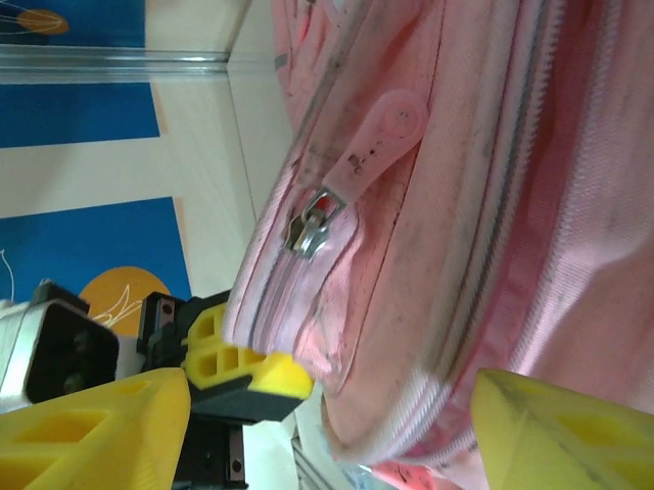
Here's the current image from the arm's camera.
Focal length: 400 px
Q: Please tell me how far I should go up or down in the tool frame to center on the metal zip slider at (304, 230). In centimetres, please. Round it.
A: 3 up
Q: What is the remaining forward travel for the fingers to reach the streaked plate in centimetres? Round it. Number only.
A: Streaked plate not visible
